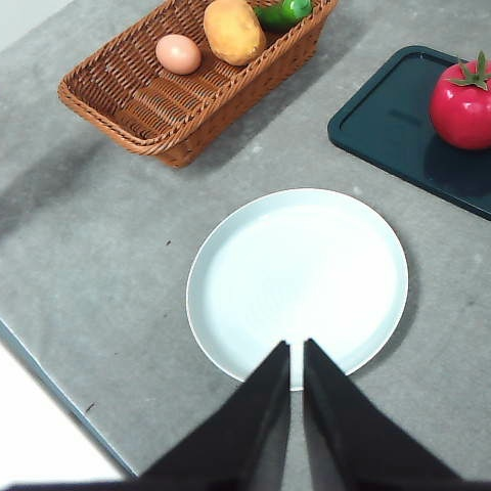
To centre the wicker basket at pixel (162, 115), which direction would be productive to pan, right or left? Answer in JSON.
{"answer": "left"}

If the egg at pixel (178, 53) rolls and bumps the glossy red tomato at pixel (481, 101), does the glossy red tomato at pixel (481, 101) get pushed left or right as the camera sees it? Answer in JSON.
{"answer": "right"}

If the aim is to nudge the egg at pixel (178, 53) so it ends up further from the glossy red tomato at pixel (481, 101), should the gripper contact the egg at pixel (178, 53) on its left or right side from the camera's perspective? Answer in JSON.
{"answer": "right"}

